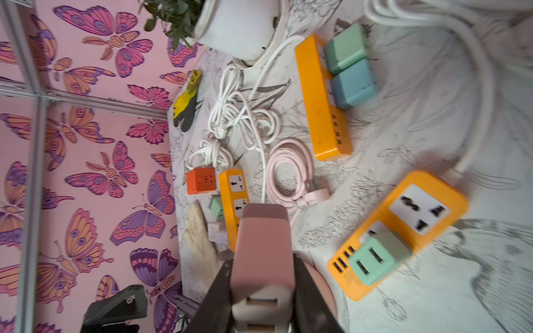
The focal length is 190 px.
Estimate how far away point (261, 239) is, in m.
0.085
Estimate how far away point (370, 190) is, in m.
0.239
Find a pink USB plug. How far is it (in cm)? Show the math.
Pixel: (261, 282)
Endpoints: (232, 267), (294, 269)
Apparent size = √((294 - 232)² + (269 - 267)²) = 62 px
Actual size ≈ 2.5 cm
Distance from the camera = focal length × actual size / apparent size = 190 × 2.5 / 62 = 7.7 cm
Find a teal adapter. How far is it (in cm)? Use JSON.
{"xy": [386, 250], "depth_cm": 16.0}
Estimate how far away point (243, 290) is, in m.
0.071
